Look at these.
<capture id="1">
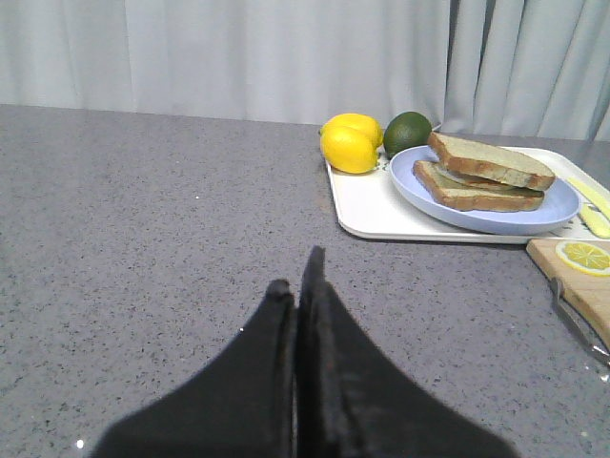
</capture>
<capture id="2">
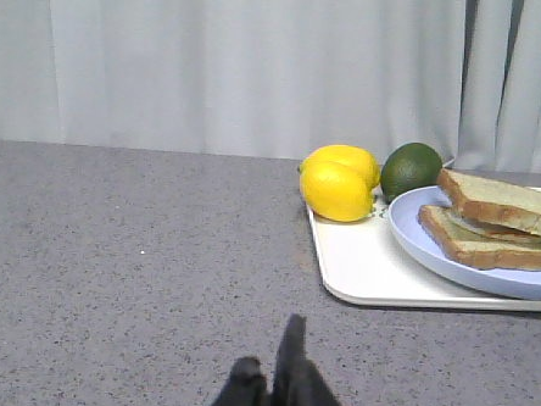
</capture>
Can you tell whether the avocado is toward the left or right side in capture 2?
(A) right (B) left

A

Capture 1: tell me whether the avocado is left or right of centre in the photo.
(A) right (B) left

A

